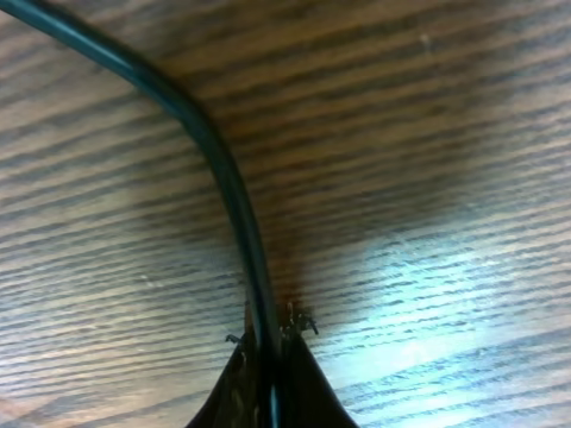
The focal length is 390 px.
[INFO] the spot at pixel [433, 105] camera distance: 7 cm
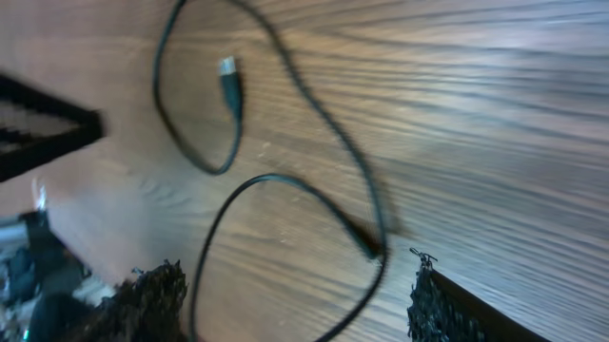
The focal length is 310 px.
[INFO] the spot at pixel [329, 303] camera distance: 24 cm
